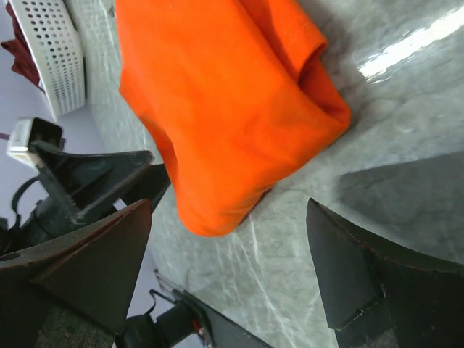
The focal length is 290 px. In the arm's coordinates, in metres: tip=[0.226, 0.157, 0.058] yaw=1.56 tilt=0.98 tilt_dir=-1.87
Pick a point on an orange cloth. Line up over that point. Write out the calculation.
Orange cloth: at (226, 83)
Where the gripper would land: (269, 188)
Offset right in the picture ≈ -0.034 m
Offset up in the picture ≈ 0.052 m
Picture right, in the arm's axes = (cos(yaw), sin(yaw)) = (cos(1.56), sin(1.56)) = (0.011, 1.000)
Picture up, in the arm's axes = (-sin(yaw), cos(yaw)) = (-1.000, 0.011)
Move = offset right * picture right + offset up * picture up = -0.034 * (0.011, 1.000) + 0.052 * (-1.000, 0.011) = (-0.052, -0.033) m
Target = tip + move = (0.226, 0.157) + (-0.052, -0.033) = (0.174, 0.124) m
Distance to move = sqrt((-0.052)^2 + (-0.033)^2) = 0.062 m
Lined up to begin with (within 0.02 m)? 0.062 >= 0.02, so no
